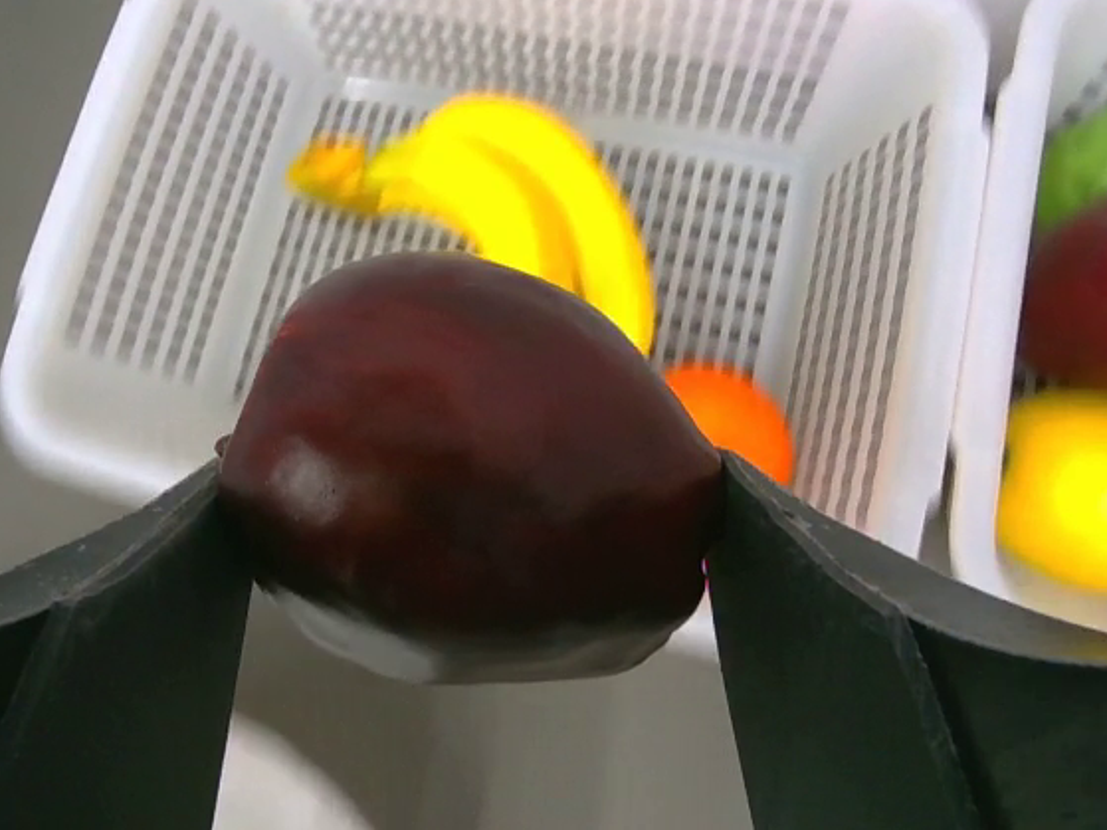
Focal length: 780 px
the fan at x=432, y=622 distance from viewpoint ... Not found
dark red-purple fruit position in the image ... x=480, y=462
